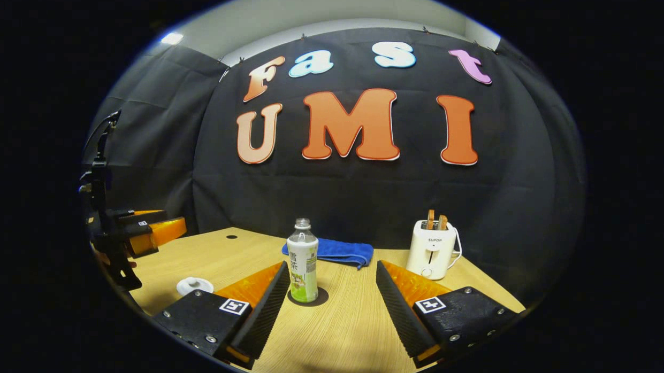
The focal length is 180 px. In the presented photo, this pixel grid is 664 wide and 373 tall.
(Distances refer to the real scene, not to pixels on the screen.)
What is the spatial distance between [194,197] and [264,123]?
24.59 inches

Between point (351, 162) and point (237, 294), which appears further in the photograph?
point (351, 162)

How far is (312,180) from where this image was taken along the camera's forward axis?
2.150 ft

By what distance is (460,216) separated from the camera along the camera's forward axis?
0.496 metres

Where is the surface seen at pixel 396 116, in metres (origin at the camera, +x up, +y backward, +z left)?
(0.291, -0.551, -0.235)

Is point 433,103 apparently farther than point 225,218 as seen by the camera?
No

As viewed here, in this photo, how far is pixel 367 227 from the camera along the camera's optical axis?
0.606m

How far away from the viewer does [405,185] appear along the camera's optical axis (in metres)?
0.562

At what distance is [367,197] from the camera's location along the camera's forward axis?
604 millimetres

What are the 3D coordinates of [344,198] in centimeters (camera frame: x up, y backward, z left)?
(-5.0, -62.5, -4.7)

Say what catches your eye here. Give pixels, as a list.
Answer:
- folded blue towel (334, 250)
- dark round coaster (314, 299)
- teacup (195, 285)
- clear water bottle (303, 261)
- white toaster (435, 242)

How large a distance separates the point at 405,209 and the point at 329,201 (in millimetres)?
283

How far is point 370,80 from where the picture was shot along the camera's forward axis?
1.890 ft

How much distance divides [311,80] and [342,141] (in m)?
0.386

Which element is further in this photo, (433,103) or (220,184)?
(220,184)

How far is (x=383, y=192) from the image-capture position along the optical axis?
58.6 centimetres

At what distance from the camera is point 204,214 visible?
76.1cm

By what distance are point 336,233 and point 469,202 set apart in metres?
0.534
